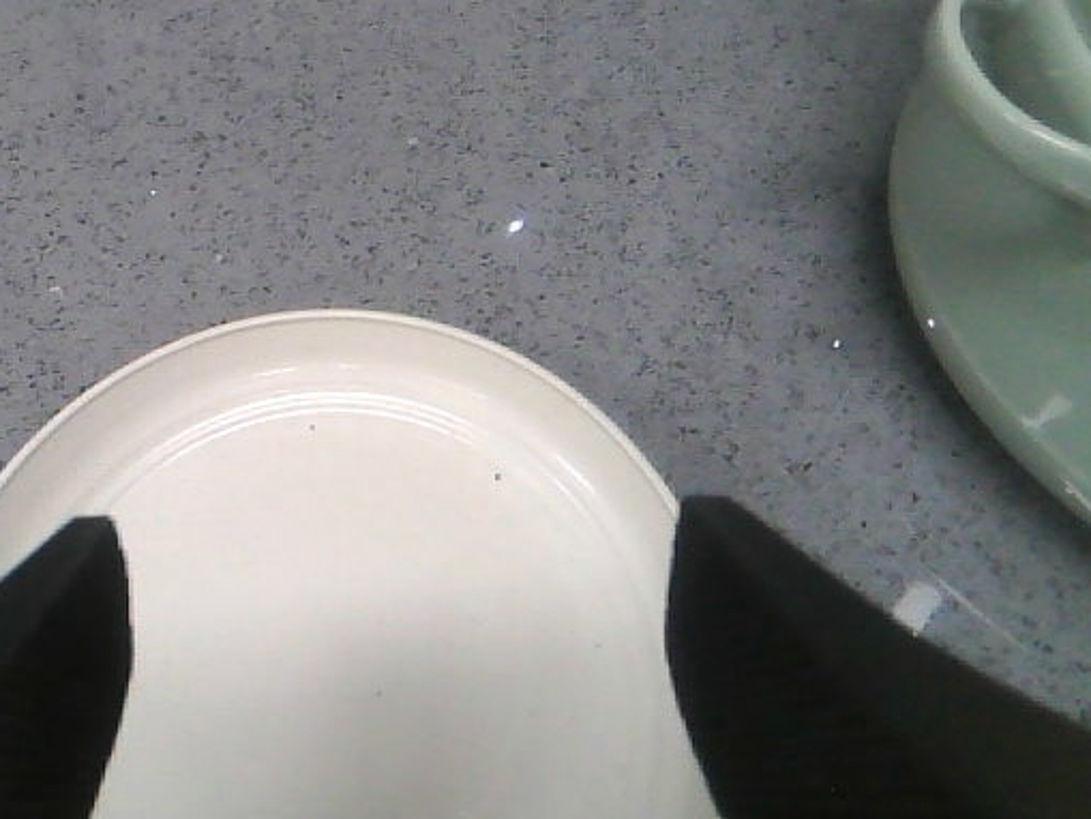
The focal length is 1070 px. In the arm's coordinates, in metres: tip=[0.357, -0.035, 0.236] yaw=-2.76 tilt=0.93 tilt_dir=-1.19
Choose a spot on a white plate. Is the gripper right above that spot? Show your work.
White plate: at (399, 547)
Spot straight below the gripper: (377, 793)
Error right in the picture ≈ 0.006 m
Error up in the picture ≈ 0.062 m
Picture right, in the arm's axes = (cos(yaw), sin(yaw)) = (cos(-2.76), sin(-2.76)) = (-0.928, -0.372)
Picture up, in the arm's axes = (-sin(yaw), cos(yaw)) = (0.372, -0.928)
Move = error right * picture right + error up * picture up = 0.006 * (-0.928, -0.372) + 0.062 * (0.372, -0.928) = (0.017, -0.060) m
New position = tip + move = (0.357, -0.035) + (0.017, -0.060) = (0.374, -0.095) m
Length of the move = sqrt(0.017^2 + (-0.060)^2) = 0.062 m
Lined up (within 0.02 m)? 0.062 >= 0.02, so no
